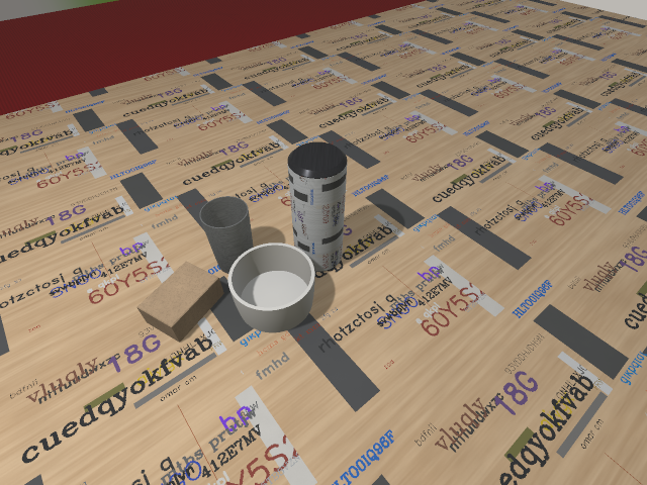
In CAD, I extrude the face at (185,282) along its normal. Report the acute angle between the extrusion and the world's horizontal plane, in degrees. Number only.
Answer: 90
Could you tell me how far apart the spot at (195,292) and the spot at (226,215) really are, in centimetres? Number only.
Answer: 9.0
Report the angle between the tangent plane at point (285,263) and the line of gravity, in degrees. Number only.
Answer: 4
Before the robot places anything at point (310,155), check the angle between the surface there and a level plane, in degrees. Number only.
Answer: 0
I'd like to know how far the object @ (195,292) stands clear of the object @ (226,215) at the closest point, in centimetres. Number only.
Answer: 2.1
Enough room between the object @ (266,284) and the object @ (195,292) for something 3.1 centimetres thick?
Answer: no
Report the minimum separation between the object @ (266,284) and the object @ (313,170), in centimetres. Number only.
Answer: 0.7
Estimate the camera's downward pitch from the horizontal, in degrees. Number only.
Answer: 47
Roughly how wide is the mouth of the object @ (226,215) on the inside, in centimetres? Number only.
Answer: 4.5
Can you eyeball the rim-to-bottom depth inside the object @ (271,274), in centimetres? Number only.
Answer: 3.8
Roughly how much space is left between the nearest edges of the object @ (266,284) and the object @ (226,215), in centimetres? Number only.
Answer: 0.9
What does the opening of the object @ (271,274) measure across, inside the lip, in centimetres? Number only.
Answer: 7.5
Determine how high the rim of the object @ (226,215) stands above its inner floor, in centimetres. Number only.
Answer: 6.6
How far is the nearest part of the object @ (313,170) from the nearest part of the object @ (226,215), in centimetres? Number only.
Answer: 4.3
